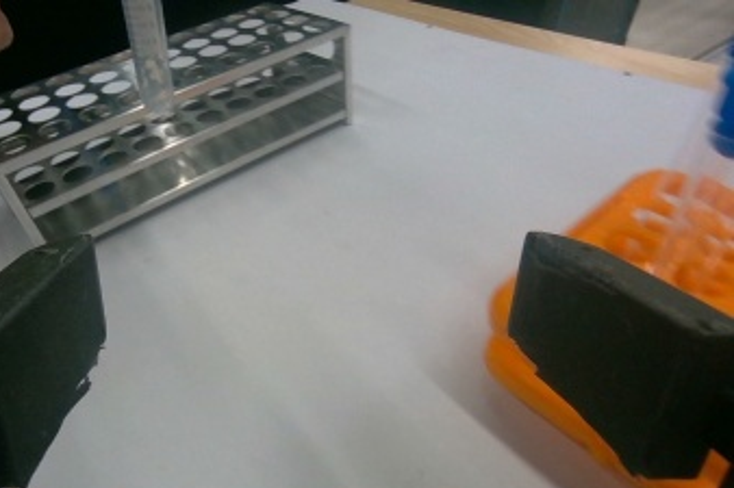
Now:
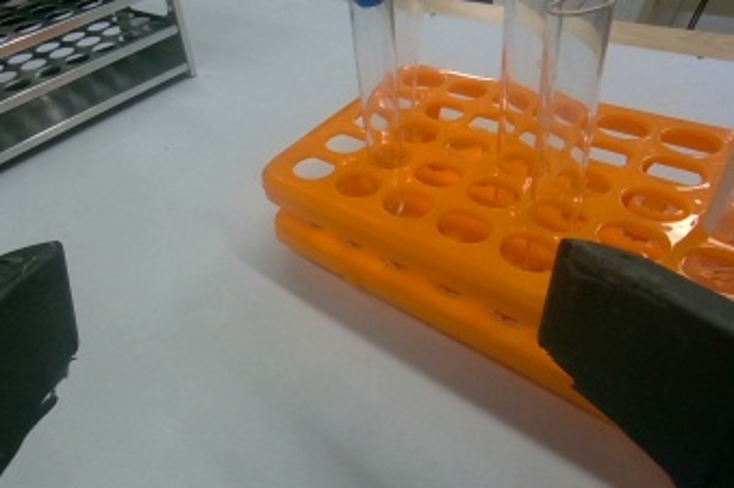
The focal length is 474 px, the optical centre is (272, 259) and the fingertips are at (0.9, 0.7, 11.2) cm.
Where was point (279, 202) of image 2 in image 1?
[497, 328]
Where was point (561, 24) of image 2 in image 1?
out of view
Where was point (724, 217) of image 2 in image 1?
out of view
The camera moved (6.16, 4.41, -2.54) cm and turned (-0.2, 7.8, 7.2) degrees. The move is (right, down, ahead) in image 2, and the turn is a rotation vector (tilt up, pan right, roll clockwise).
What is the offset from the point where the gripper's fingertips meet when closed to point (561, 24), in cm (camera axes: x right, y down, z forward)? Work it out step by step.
Same point in image 1: out of view, so can't triangulate
Depth ≈ 12.2 cm
Right of the camera = (x − centre x) × depth ÷ focal length = (561 − 272) × 12.2 ÷ 474 = 7.4 cm
Down from the camera = (y − centre y) × depth ÷ focal length = (24 − 259) × 12.2 ÷ 474 = -6.0 cm
From the fingertips = (right, down, depth) − fingertips = (7.4, -6.0, 12.2) − (0.9, 0.7, 11.2) = (6.5, -6.7, 1.0) cm
If I closed now, would that point be between the fingertips? no
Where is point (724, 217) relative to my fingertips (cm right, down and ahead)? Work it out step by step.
Same point in image 1: out of view, so can't triangulate
Depth ≈ 14.2 cm
Right of the camera ≈ 13.7 cm
Down from the camera ≈ -1.3 cm
From the fingertips = (right, down, depth) − fingertips = (13.7, -1.3, 14.2) − (0.9, 0.7, 11.2) = (12.8, -2.0, 3.0) cm
If I closed now, would that point be between the fingertips? no
